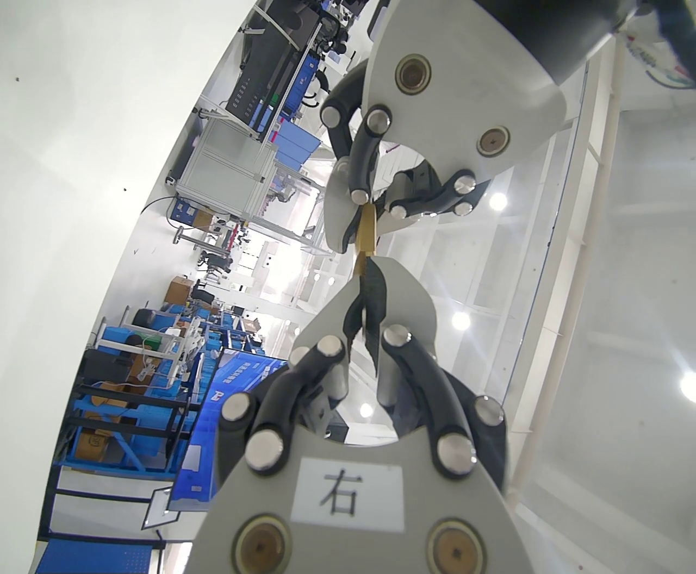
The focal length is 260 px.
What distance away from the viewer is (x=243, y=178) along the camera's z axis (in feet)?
8.37

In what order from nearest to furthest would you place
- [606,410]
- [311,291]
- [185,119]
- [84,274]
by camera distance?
[84,274], [185,119], [606,410], [311,291]

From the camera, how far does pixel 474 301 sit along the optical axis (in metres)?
4.40

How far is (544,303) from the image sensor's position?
304.1 cm

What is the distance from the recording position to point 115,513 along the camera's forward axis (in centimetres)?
208.9

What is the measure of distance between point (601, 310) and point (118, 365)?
15.667 feet

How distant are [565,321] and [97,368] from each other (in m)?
4.66

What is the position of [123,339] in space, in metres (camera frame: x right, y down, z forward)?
(-2.325, 0.662, 2.415)

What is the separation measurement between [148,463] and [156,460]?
7.6 cm

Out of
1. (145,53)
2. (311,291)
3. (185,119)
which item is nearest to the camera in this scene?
(145,53)

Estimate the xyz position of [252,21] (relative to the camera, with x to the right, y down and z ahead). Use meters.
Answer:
(-1.093, -2.602, 2.511)

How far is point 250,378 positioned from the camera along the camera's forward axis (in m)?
2.01

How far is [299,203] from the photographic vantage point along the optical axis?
3.16m

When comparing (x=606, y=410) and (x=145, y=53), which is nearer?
(x=145, y=53)

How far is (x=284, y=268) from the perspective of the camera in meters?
6.51

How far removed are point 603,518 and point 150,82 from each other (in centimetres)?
455.5

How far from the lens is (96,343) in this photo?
2048mm

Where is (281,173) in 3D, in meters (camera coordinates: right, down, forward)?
(-0.836, -1.124, 2.899)

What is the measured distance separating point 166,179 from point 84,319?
2592 millimetres

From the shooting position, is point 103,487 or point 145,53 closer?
point 145,53

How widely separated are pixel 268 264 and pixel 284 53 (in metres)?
4.55

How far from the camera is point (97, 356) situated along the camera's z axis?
177.6 cm

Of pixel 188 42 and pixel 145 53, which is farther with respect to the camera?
pixel 188 42
